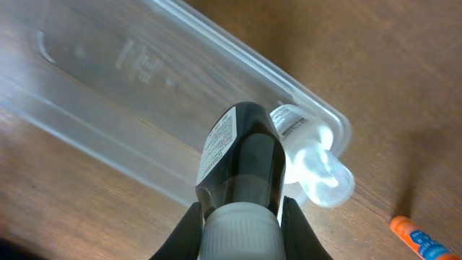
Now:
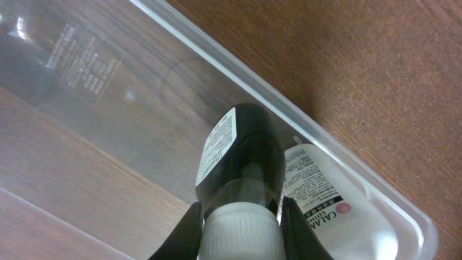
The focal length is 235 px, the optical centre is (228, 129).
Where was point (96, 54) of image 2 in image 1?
[146, 57]
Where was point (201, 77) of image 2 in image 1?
[214, 66]
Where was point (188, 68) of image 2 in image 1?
[205, 61]
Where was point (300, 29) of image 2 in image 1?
[275, 31]
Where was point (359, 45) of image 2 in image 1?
[313, 38]
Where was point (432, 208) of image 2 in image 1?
[379, 146]
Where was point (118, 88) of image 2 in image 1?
[160, 78]
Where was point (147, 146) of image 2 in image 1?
[180, 117]
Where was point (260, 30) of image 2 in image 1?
[249, 34]
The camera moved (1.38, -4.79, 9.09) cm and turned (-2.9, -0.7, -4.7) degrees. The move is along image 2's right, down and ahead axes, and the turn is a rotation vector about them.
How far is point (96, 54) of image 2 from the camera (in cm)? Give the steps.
Match in image 1: (146, 57)
Lens distortion: small
Corrected for the turn = (146, 57) rotated by (2.9, 0.7, 4.7) degrees = (155, 38)
Shift in x = 155 - 96 = 59 px
Pixels from centre = 155 - 228 = -73 px
Depth = (focal length * move right - pixels from centre * move ahead) / shift = (235 * 1.38 - (-73) * 9.09) / 59 = (324.3 - (-663.57)) / 59 = 987.87 / 59 = 16.7 cm
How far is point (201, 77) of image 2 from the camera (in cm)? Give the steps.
Match in image 1: (214, 66)
Lens distortion: small
Corrected for the turn = (214, 66) rotated by (2.9, 0.7, 4.7) degrees = (222, 52)
Shift in y = 52 - 77 = -25 px
Pixels from centre = 52 - 129 = -77 px
Depth = (focal length * move down - pixels from centre * move ahead) / shift = (235 * (-4.79) - (-77) * 9.09) / (-25) = (-1125.65 - (-699.93)) / (-25) = -425.72 / (-25) = 17.0 cm
